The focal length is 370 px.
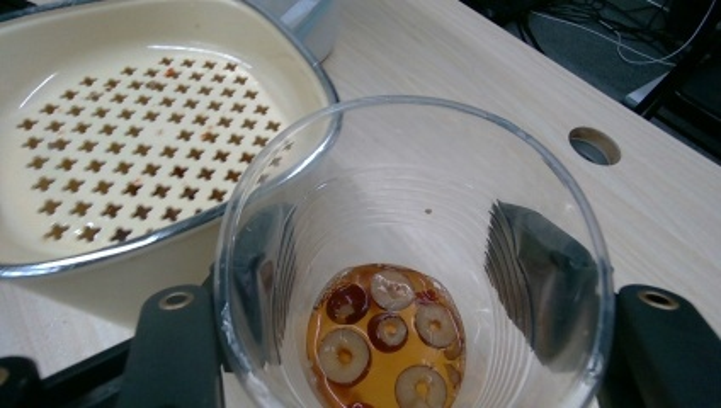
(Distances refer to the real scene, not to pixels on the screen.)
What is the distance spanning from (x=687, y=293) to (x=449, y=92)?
251 millimetres

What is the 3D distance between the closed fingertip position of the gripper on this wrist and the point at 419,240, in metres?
0.04

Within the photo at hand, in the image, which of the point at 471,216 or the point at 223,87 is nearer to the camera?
the point at 471,216

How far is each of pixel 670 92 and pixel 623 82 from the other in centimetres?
78.6

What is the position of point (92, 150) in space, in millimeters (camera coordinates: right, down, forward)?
(-114, -23, 157)

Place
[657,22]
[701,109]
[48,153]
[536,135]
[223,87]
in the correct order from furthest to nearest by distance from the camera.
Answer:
1. [657,22]
2. [701,109]
3. [536,135]
4. [223,87]
5. [48,153]

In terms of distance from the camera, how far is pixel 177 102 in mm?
177

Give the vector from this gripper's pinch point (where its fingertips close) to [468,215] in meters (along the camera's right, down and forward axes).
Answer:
(0.030, -0.002, 0.021)

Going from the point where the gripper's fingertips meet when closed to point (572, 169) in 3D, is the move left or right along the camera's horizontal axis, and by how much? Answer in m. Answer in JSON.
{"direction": "right", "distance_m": 0.179}

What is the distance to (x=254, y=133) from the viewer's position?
172mm

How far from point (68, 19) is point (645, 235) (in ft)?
1.31

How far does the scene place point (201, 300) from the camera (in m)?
0.07

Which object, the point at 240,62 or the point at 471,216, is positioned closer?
the point at 471,216

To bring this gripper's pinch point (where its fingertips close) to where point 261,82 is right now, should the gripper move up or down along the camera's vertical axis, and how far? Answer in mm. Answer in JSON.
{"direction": "up", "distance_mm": 69}

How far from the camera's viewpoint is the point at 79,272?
10.6 centimetres

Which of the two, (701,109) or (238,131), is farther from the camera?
(701,109)

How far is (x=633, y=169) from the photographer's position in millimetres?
334

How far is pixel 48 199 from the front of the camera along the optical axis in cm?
14.2

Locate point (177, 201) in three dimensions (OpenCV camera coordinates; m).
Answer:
(-0.073, -0.001, 0.147)

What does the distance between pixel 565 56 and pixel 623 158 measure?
1.47 m

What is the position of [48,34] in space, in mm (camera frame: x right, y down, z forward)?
(-143, -77, 168)

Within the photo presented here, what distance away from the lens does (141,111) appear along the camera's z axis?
0.563 ft

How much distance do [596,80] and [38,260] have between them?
5.852 ft

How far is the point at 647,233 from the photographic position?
294 mm

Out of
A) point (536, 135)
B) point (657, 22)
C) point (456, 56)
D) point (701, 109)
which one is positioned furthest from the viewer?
point (657, 22)

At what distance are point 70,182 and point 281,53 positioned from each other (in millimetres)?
106

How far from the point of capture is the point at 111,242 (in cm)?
13.5
